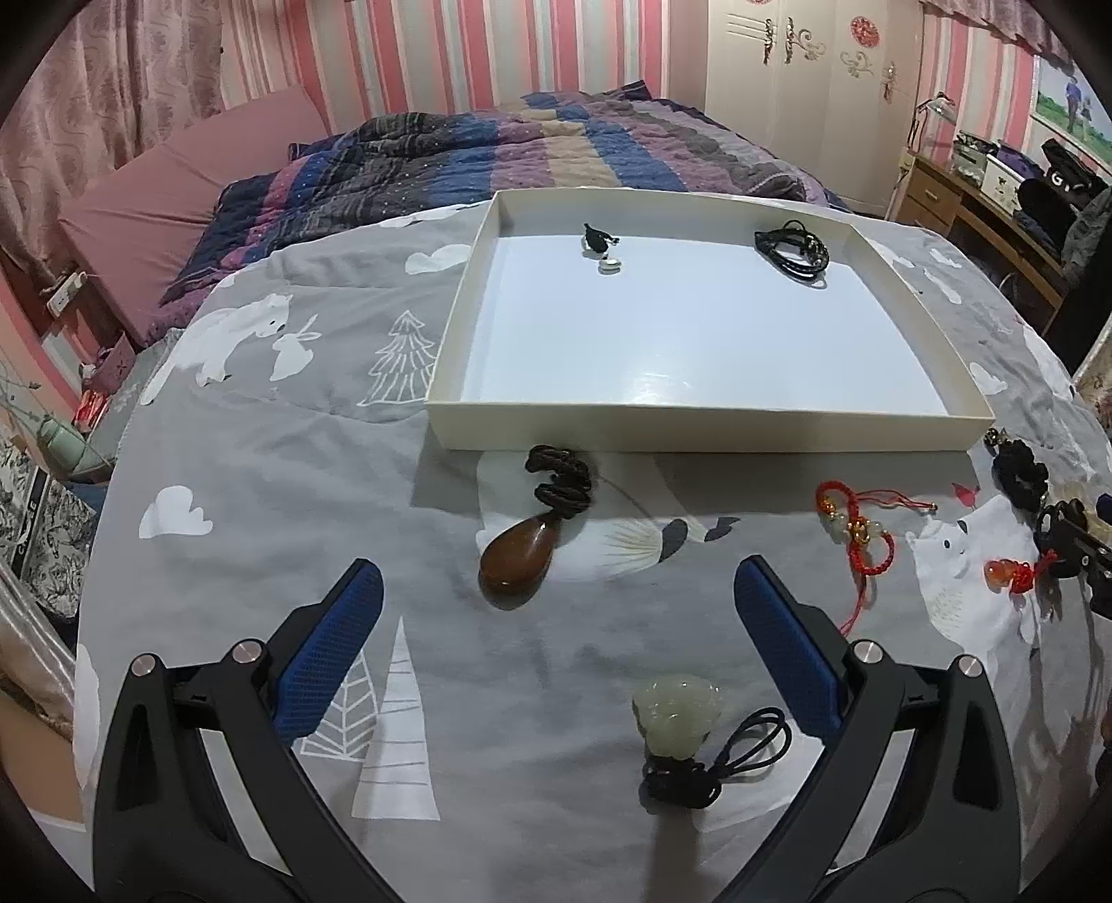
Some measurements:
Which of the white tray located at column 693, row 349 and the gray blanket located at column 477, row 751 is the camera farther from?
white tray
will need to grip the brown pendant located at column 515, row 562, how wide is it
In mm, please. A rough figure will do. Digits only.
24
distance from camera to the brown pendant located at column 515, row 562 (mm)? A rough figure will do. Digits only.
161
